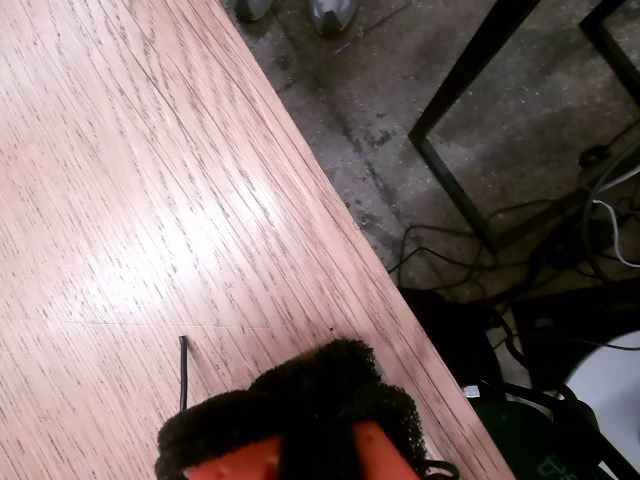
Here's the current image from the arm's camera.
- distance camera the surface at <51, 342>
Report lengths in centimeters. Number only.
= 10.1
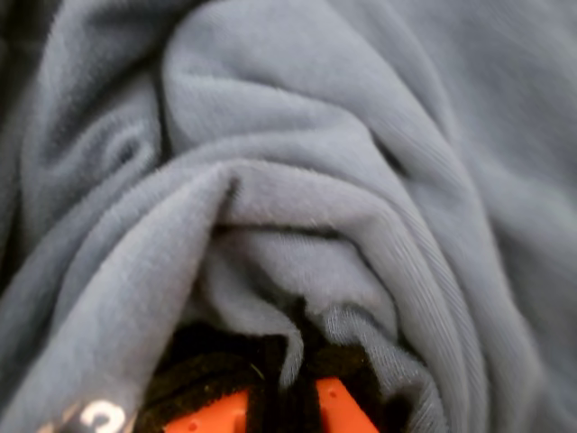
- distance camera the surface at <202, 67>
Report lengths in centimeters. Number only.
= 9.3
